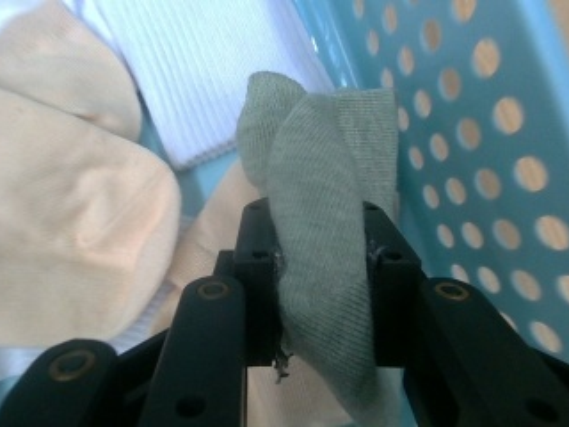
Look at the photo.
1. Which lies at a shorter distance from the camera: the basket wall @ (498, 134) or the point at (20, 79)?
basket wall @ (498, 134)
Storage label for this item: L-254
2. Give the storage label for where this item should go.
L-254
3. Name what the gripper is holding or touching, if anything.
A grey-green ribbed sock or cloth
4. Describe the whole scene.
A black two-jawed gripper reaches in from the bottom of the view and holds a grey-green ribbed piece of fabric. Cream and white fabric items that look like socks lie around it. A light blue plastic wall with round holes runs along the right side.
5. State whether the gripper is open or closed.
The gripper is partly closed, with its jaws on either side of an item.
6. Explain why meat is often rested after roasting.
Resting lets the juices settle back through the meat, so less runs out when it is cut.
